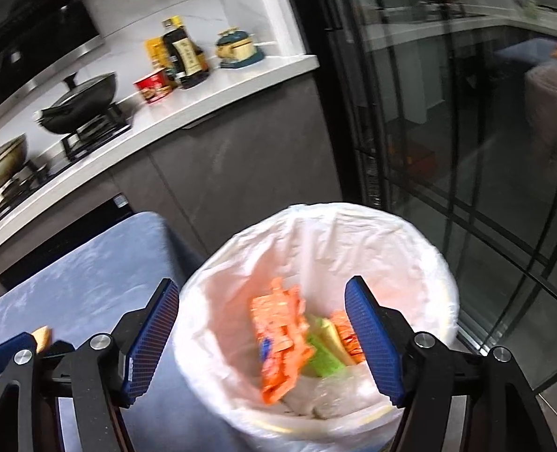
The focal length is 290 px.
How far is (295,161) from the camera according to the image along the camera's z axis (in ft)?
2.875

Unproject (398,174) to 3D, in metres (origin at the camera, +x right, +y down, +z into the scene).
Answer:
(0.340, -0.140, 0.764)

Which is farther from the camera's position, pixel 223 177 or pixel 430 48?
pixel 223 177

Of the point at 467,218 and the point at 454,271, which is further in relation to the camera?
the point at 454,271

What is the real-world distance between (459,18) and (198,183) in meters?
0.733

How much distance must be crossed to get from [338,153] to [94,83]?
828 millimetres

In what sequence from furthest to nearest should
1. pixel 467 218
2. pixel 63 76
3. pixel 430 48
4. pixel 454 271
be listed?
pixel 63 76, pixel 454 271, pixel 467 218, pixel 430 48

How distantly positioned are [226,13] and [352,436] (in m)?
1.392

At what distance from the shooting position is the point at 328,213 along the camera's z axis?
33.4cm

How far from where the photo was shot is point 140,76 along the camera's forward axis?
1.003 metres

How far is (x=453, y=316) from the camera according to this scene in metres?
0.202

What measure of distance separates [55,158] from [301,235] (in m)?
1.071

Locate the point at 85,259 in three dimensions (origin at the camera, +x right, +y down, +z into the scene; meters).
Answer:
(-0.311, 0.060, 0.396)

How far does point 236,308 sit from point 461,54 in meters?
0.538

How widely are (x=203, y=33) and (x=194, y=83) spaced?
36.4 centimetres

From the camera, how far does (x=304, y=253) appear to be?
36.4 centimetres

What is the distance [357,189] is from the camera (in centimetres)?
105.6

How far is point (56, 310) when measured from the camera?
0.320 m

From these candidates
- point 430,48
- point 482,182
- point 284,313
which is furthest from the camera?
point 482,182

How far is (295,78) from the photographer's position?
73.8 centimetres

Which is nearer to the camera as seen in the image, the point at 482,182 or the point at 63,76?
the point at 482,182

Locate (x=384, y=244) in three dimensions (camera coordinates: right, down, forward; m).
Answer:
(0.120, 0.022, 0.315)

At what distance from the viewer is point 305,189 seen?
3.109 feet
